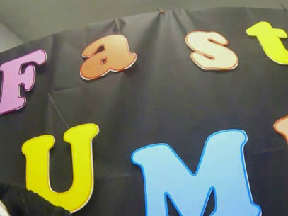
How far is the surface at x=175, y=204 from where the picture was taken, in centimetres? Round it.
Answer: The distance from the camera to the surface at x=175, y=204 is 54 centimetres.
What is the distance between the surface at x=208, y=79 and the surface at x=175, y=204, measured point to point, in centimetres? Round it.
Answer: The actual distance between the surface at x=208, y=79 and the surface at x=175, y=204 is close to 44 centimetres.
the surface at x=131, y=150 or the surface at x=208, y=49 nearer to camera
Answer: Of the surface at x=131, y=150 and the surface at x=208, y=49, the shallower in depth is the surface at x=131, y=150.
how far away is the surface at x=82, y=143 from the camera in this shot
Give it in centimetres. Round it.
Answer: The depth at the surface at x=82, y=143 is 68 centimetres.
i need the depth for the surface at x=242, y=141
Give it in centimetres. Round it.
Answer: Measured from the camera, the surface at x=242, y=141 is 59 centimetres away.
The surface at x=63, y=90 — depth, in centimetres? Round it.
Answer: The estimated depth of the surface at x=63, y=90 from the camera is 81 centimetres.
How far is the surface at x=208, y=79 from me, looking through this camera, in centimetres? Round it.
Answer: The photo places the surface at x=208, y=79 at a depth of 72 centimetres.
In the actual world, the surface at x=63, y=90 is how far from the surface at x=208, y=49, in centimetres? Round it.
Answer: The Euclidean distance from the surface at x=63, y=90 to the surface at x=208, y=49 measures 56 centimetres.
